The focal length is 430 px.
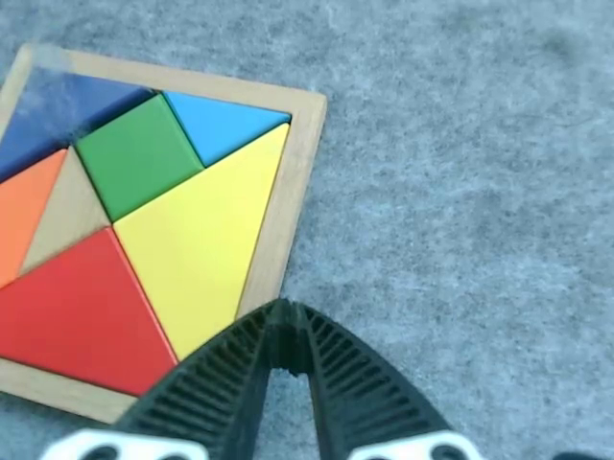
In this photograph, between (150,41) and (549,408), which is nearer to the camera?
(549,408)

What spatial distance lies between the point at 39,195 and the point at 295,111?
0.295ft

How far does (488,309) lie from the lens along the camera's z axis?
5.37 inches

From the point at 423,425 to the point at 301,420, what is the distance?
0.194ft

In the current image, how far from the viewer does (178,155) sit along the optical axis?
0.146m

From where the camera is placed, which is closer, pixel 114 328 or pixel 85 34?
pixel 114 328

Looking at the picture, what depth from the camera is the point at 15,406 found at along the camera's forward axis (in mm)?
138

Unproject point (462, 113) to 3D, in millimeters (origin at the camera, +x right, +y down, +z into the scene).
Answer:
(50, -41, 152)

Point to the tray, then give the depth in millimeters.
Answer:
(286, 192), 142 millimeters

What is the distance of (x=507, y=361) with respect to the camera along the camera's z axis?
13.3 cm

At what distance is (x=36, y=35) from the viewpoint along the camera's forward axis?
0.561 feet

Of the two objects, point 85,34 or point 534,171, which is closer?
point 534,171

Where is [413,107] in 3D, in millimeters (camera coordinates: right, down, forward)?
(33, -44, 154)

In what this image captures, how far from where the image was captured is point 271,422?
13.3cm

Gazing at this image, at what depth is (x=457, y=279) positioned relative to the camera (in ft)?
0.456

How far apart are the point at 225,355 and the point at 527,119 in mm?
125

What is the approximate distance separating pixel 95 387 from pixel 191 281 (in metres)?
0.042

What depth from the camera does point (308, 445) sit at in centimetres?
13.1
